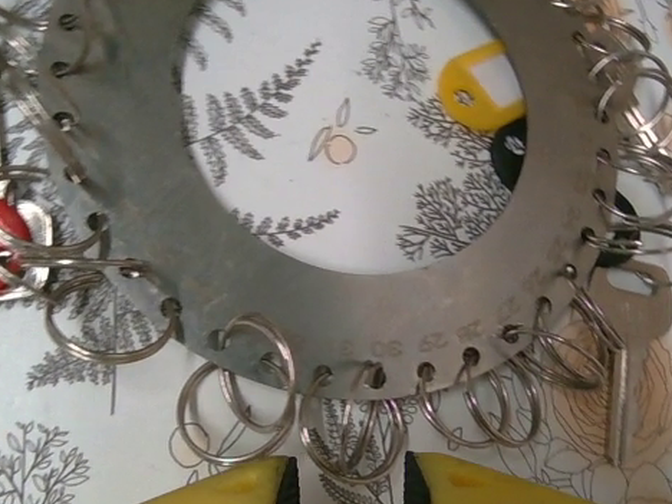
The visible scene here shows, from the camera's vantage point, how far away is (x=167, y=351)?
4.49 inches

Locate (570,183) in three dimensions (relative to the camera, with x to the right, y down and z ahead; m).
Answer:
(0.059, -0.017, 0.141)

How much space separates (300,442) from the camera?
115 mm

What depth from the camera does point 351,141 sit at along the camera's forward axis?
0.135 metres

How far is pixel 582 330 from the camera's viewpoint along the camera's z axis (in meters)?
0.139

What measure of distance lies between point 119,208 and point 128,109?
0.073ft

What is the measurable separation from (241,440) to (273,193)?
5.4 cm

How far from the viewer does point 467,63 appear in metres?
0.147

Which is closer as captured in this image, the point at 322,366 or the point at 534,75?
the point at 322,366

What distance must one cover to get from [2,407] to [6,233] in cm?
3.3

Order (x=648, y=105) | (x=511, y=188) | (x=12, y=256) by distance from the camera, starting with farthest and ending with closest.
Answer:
(x=648, y=105) > (x=511, y=188) > (x=12, y=256)

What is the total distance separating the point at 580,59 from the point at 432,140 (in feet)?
0.170

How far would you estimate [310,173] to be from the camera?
0.131 meters

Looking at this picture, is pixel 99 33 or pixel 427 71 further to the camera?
pixel 427 71

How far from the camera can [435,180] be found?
13.8 centimetres

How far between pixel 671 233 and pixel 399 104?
0.277 ft

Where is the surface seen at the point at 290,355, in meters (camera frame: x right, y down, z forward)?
(-0.009, 0.021, 0.115)

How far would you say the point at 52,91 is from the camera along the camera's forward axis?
4.59 inches

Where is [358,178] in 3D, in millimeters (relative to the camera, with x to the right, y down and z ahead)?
(5, -17, 133)

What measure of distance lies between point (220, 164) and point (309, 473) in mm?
69

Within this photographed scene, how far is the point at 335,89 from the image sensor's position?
13.7 cm

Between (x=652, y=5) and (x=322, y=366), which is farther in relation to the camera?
(x=652, y=5)

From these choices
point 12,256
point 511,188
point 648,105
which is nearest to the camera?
point 12,256
